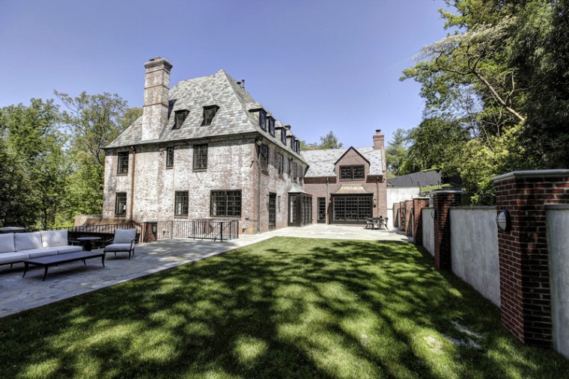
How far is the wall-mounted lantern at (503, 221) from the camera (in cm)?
358.2
